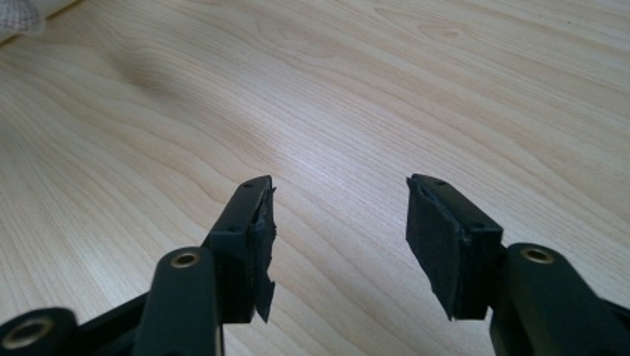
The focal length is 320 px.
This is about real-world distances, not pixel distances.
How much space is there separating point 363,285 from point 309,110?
111 millimetres

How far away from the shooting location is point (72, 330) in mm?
53

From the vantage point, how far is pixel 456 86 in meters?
0.20

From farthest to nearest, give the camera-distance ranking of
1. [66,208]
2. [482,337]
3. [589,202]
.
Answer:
[66,208] > [589,202] > [482,337]

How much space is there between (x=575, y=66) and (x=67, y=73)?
359 millimetres

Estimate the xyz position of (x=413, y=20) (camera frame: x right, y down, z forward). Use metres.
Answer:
(0.073, -0.117, 0.237)

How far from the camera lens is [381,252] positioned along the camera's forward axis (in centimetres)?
15.4

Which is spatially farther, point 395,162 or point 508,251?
point 395,162

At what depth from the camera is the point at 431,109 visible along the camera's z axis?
0.20 m

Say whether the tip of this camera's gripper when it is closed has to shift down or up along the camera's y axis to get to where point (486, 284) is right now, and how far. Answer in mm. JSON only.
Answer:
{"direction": "down", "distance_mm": 17}

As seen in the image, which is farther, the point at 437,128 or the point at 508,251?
the point at 437,128

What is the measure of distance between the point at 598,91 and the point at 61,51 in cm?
38.8

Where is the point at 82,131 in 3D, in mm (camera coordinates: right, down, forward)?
(-157, -31, 217)

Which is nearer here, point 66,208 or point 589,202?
point 589,202

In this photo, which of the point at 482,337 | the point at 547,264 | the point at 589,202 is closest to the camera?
the point at 547,264

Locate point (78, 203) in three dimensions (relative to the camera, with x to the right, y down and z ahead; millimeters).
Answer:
(-138, 15, 187)

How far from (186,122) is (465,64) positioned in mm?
186

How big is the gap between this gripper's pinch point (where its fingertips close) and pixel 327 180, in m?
0.07

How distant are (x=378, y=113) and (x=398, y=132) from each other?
1.9cm

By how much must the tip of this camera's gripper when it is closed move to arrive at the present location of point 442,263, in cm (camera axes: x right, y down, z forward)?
(2.2, 1.4, -3.4)

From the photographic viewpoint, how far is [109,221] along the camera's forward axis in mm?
178

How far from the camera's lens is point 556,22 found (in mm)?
220

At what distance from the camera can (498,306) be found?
6.8cm

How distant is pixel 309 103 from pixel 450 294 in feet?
0.52

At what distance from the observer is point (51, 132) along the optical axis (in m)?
0.22

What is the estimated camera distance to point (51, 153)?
20.9 centimetres

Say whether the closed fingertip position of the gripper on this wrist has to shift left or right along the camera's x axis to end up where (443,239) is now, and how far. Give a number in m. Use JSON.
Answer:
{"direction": "right", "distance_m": 0.022}
